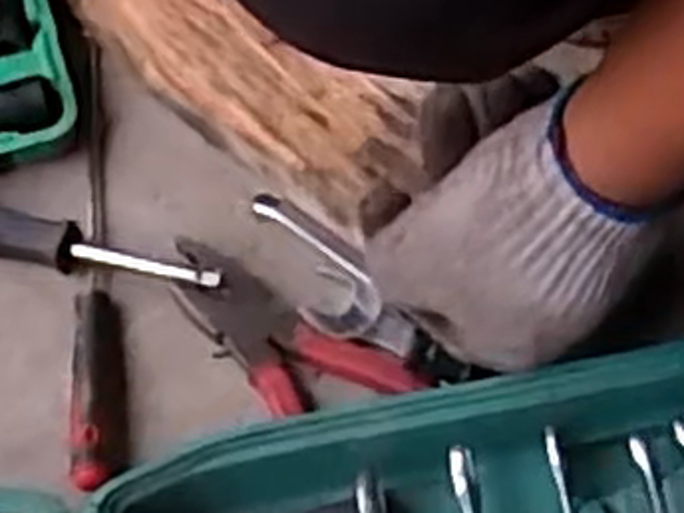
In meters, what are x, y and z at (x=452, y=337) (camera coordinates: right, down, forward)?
(0.041, 0.030, 0.514)

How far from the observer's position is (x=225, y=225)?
24.28 inches

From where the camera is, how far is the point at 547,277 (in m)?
0.476

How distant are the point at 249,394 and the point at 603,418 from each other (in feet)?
0.499

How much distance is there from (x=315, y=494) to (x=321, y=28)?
0.778 ft

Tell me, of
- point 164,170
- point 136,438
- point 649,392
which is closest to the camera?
point 649,392

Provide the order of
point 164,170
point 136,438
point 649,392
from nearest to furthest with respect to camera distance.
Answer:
point 649,392 → point 136,438 → point 164,170

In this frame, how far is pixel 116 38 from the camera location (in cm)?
65.5

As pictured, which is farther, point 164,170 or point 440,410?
point 164,170

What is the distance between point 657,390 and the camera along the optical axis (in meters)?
0.498

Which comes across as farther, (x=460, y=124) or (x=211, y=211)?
(x=211, y=211)

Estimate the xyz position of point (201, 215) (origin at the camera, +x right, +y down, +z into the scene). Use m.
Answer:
(-0.062, -0.018, 0.619)

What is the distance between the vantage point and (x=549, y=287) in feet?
1.564

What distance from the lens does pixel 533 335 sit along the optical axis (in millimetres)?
491

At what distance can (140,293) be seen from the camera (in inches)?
23.67

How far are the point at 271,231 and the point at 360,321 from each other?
5.9 centimetres

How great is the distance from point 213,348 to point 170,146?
108mm

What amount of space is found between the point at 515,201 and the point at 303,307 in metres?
0.153

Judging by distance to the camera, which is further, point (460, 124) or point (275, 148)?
point (275, 148)

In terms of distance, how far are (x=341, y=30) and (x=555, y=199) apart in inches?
6.35

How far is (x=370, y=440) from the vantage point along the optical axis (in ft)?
1.693

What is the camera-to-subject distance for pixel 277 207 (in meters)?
0.612

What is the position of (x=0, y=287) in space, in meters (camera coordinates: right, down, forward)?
(-0.144, 0.013, 0.597)
